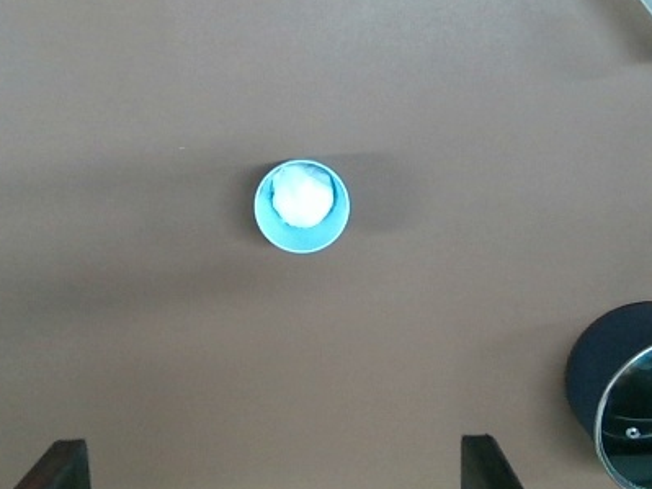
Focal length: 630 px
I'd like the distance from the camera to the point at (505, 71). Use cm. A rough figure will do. 56 cm
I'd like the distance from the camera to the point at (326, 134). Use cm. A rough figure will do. 58 cm
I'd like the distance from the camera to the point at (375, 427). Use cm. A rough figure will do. 66 cm
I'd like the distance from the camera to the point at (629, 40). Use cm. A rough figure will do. 56 cm
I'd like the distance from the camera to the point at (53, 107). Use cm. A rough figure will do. 56 cm
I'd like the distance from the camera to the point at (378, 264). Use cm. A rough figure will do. 61 cm
